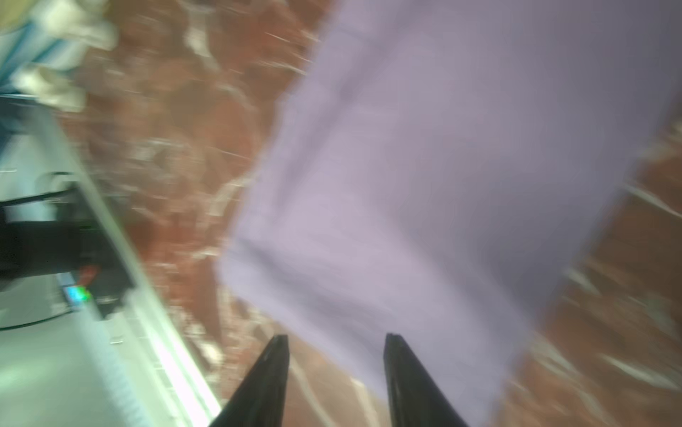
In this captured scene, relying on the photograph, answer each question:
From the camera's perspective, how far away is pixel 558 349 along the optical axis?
162mm

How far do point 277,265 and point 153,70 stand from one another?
307mm

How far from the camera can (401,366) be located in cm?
7.5

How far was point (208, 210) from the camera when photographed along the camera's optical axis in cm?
27.4

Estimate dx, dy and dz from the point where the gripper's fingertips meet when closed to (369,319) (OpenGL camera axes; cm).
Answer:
(2.8, -3.5, -11.0)

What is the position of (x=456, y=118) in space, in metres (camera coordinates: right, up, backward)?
(0.095, 0.069, -0.189)

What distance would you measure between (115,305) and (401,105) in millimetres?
412

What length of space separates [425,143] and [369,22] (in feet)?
0.40

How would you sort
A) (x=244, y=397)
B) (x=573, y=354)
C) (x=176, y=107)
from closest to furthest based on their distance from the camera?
(x=244, y=397) < (x=573, y=354) < (x=176, y=107)

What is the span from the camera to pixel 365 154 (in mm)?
211

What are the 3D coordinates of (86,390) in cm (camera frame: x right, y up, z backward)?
(-33.6, -22.4, -32.1)

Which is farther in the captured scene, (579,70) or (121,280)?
(121,280)

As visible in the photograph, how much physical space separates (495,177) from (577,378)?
13.5 centimetres

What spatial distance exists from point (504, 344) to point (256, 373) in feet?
0.60

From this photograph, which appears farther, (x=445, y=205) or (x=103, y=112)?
(x=103, y=112)

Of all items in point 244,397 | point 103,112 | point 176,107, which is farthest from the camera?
point 103,112

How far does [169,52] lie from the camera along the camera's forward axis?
0.31 m

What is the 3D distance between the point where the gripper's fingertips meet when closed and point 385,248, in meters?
0.12

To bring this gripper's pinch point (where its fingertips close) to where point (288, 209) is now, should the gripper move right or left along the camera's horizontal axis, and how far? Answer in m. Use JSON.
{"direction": "left", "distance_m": 0.048}

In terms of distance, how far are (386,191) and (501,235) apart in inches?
3.47

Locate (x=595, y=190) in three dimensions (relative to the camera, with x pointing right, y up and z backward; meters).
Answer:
(0.172, 0.013, -0.159)

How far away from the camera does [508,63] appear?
180mm

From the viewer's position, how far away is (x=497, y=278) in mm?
174

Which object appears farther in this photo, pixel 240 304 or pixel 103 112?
pixel 103 112

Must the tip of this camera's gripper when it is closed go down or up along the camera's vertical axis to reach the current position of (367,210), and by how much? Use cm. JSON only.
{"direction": "up", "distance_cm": 5.2}

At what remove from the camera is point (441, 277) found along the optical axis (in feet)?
0.61

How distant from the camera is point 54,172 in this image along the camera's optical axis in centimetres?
38.0
